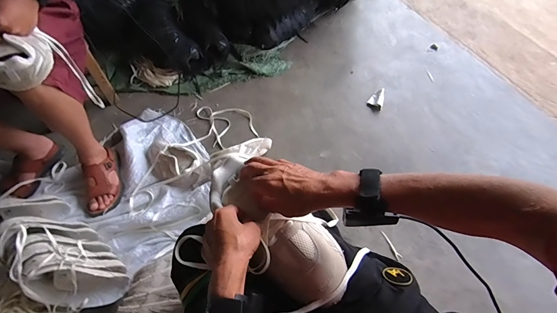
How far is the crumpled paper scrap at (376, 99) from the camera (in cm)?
148.2
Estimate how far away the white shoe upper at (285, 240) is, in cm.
50.4
